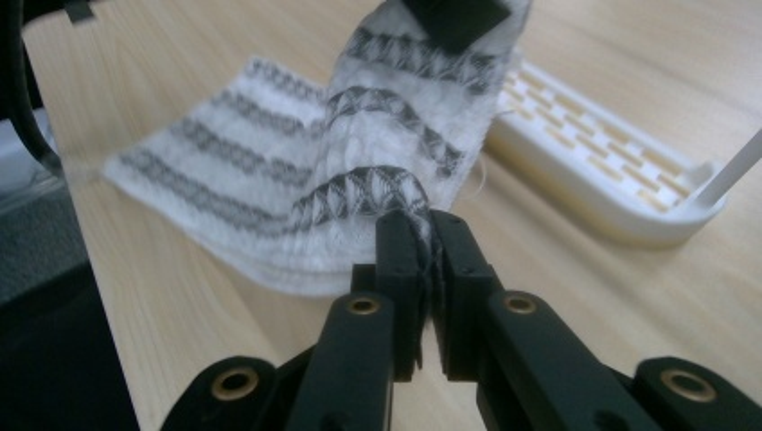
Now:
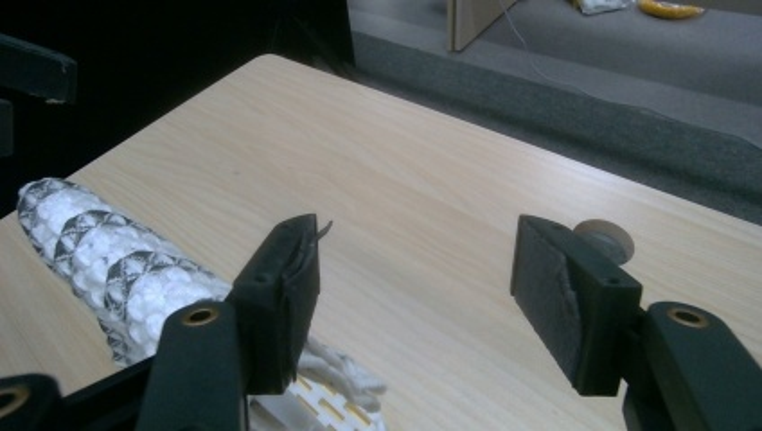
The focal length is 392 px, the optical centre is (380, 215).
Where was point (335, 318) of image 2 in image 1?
[601, 88]
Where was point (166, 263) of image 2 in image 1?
moved
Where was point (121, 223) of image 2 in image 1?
moved
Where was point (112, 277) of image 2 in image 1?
moved
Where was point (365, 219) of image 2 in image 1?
[627, 18]
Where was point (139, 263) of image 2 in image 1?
moved
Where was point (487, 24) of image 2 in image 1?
out of view
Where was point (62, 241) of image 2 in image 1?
moved
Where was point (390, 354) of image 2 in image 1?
[679, 129]
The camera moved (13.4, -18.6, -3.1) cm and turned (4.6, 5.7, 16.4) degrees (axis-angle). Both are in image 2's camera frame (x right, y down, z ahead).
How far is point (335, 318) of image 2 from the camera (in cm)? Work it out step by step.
In image 1: (601, 88)
Lens distortion: small
With the camera's turn undone = (601, 88) rotated by (-4.6, -5.7, -16.4) degrees = (511, 79)
Shift in y = 79 − 318 = -239 px
Pixels from centre = 79 − 215 = -136 px
Depth = (focal length × move down − pixels from centre × move ahead) / shift = (392 × (-18.6) − (-136) × (-3.1)) / (-239) = (-7291.2 − 421.6) / (-239) = -7712.8 / (-239) = 32.3 cm
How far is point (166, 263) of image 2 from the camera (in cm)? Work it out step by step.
In image 1: it moved, so can't triangulate
Depth ≈ 13.1 cm
